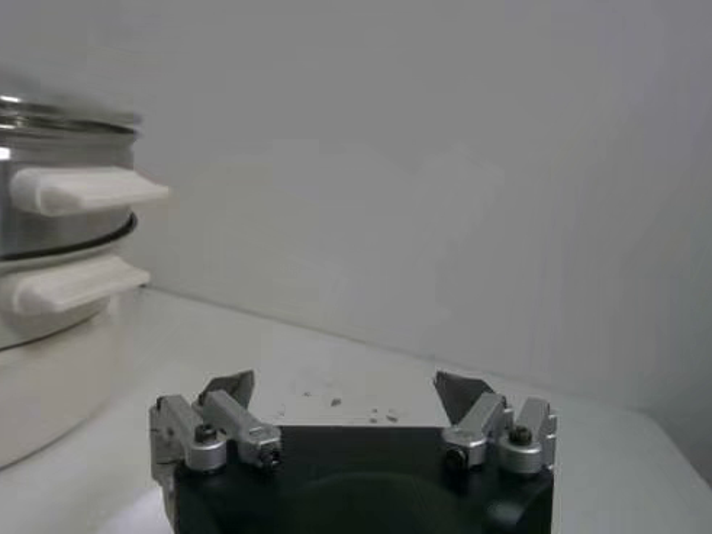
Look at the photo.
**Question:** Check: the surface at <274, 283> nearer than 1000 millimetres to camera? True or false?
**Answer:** True.

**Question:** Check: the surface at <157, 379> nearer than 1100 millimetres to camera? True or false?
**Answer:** True.

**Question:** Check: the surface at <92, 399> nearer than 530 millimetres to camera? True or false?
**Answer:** True.

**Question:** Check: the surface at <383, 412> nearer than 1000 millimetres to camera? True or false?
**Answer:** True.

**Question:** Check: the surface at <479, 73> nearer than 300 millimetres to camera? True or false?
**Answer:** False.

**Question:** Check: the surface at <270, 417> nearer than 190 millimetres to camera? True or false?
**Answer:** False.

